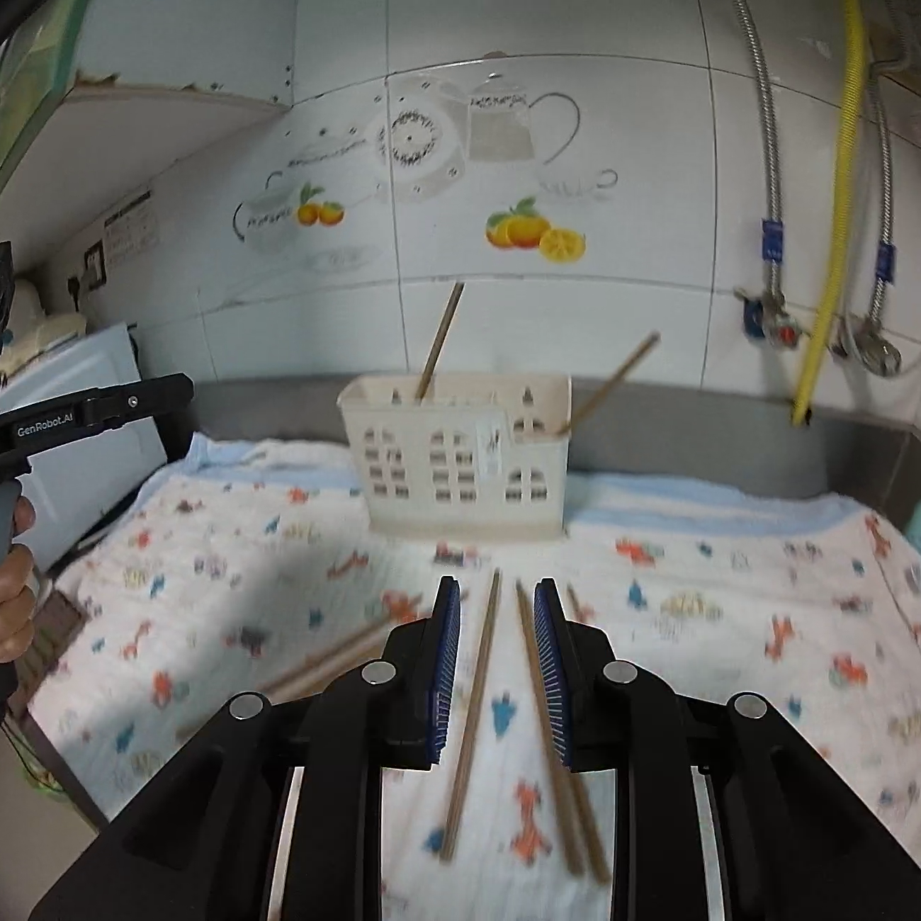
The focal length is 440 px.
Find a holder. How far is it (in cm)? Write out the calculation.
Location: (457, 453)
Edge pixels: (353, 457), (567, 457)
Apparent size = 567 - 353 = 214 px
True size ≈ 18.7 cm
Distance = focal length * true size / apparent size = 440 * 18.7 / 214 = 38.4 cm
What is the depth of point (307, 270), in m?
0.443
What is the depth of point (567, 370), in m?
0.454
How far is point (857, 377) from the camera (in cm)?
36.3
